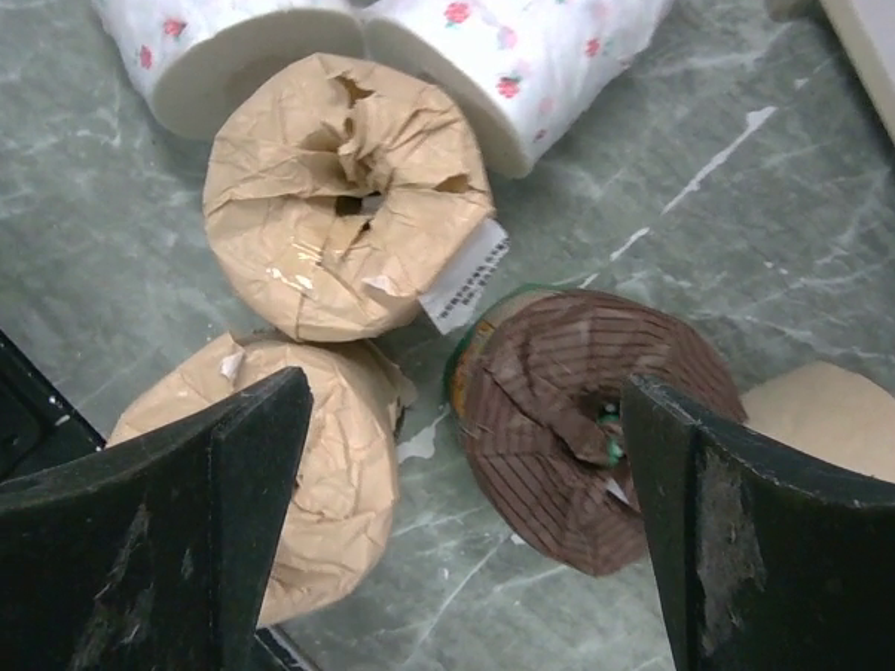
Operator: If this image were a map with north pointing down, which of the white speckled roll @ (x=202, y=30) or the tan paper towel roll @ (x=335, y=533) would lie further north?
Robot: the tan paper towel roll
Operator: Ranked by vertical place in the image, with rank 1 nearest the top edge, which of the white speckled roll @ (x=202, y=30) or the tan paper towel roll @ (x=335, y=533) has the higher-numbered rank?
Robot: the tan paper towel roll
